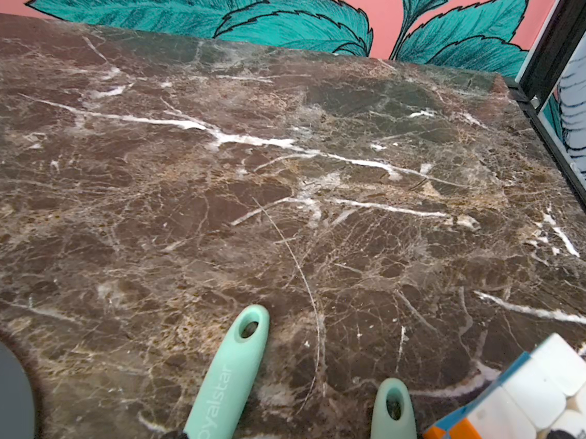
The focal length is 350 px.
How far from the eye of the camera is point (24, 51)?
34.6 cm

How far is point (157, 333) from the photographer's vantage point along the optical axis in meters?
0.183

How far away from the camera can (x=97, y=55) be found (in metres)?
0.350

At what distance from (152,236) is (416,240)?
160 millimetres

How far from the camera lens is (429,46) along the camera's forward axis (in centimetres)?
40.3

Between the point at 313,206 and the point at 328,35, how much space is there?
253mm

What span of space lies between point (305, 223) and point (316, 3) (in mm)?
270

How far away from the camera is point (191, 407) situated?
160 millimetres

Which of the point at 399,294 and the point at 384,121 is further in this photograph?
the point at 384,121

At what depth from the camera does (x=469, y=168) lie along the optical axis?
0.267 metres

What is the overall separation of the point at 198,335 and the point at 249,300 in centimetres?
2.9

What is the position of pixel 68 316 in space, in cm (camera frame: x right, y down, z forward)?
(-10.5, 4.5, 19.0)

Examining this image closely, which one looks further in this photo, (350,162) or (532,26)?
(532,26)

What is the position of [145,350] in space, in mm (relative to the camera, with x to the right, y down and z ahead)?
(-67, 59, 178)

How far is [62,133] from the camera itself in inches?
11.02

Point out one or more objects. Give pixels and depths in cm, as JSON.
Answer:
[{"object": "puzzle cube", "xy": [571, 396], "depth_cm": 10.1}, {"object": "inner grey skimmer", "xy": [222, 400], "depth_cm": 15.0}]

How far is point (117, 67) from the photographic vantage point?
0.338 m

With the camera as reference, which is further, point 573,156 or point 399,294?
point 573,156
